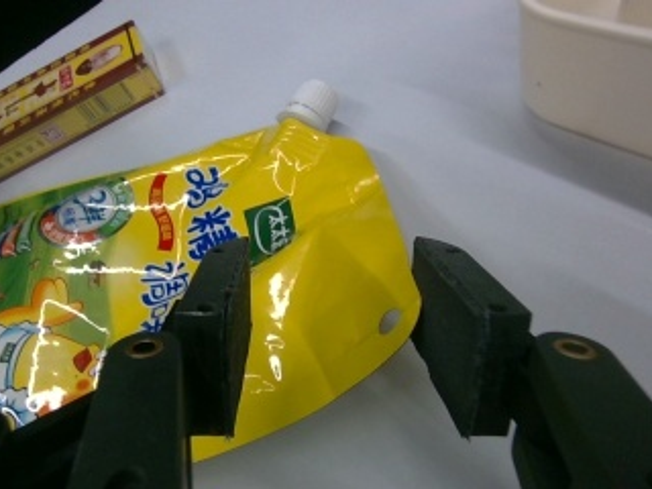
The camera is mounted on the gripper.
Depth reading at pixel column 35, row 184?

Around 24.5cm.

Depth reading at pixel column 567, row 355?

Around 6.7cm.

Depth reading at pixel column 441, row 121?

Around 18.9cm.

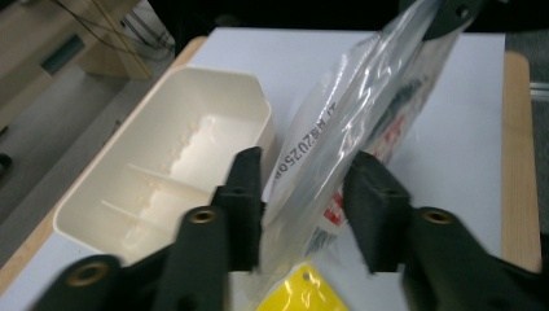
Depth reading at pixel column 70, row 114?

Around 160.0cm.

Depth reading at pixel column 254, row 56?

Around 49.4cm.

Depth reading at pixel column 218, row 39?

Around 55.3cm.

